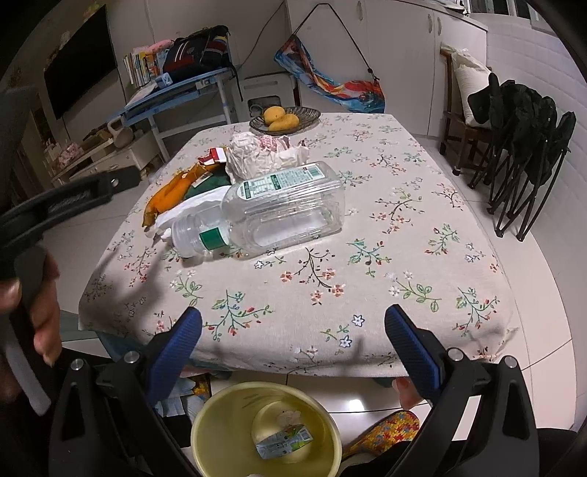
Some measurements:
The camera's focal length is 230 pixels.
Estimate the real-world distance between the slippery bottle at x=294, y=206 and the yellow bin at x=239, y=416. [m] Approx. 0.425 m.
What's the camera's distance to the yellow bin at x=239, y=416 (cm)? Approx. 35.1 cm.
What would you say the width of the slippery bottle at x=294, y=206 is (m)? Approx. 0.067 m.
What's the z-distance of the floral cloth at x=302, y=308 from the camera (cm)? Approx. 16.6 cm.
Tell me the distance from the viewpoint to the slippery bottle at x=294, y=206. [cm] Approx. 19.0 cm.
